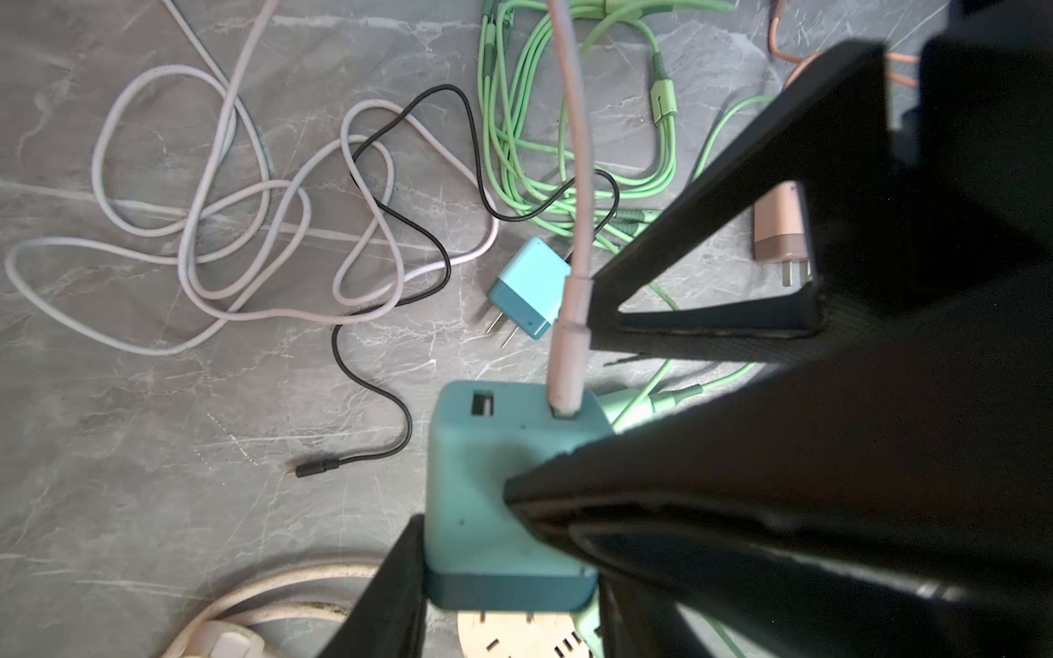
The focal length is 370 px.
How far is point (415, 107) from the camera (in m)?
0.233
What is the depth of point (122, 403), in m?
0.217
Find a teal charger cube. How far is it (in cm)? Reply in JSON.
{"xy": [524, 293], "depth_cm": 21.1}
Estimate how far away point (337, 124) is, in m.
0.228
